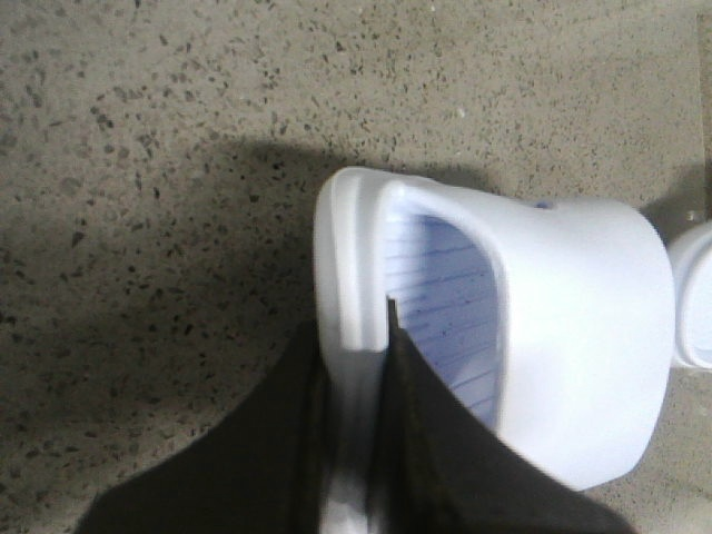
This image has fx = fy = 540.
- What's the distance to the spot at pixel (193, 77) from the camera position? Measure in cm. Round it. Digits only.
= 15
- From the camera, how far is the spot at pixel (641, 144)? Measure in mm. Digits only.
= 329
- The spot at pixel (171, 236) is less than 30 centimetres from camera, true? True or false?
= True
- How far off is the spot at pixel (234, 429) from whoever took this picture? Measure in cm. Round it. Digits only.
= 7
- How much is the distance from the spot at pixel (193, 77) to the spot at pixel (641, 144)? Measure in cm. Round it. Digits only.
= 28
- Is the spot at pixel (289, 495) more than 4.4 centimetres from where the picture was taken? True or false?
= True
